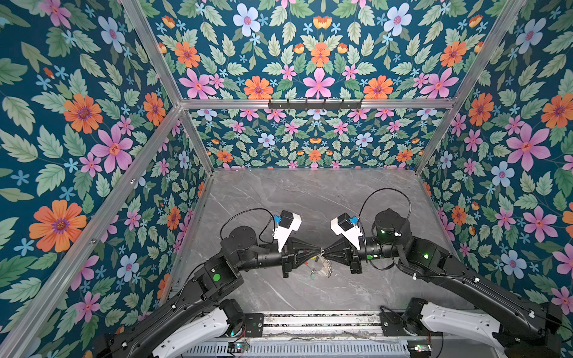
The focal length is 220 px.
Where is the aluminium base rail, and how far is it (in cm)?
(348, 334), 74.3 cm
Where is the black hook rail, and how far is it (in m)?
(305, 104), 0.939 m
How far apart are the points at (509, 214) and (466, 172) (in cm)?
24.7
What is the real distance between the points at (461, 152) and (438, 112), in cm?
20.8
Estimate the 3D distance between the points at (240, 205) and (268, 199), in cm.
14.2
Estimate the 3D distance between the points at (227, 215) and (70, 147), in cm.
59.6
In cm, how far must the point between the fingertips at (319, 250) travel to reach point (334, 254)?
5.7
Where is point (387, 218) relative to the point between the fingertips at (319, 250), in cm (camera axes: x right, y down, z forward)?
14.8, -8.8, -5.9
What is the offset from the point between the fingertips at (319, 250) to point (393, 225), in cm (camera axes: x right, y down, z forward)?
15.4, -7.6, -8.1
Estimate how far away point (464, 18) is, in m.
0.734
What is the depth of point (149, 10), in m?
0.712
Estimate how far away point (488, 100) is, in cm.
80.2
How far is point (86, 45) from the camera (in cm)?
57.2
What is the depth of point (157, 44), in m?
0.785
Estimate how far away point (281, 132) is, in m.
1.090
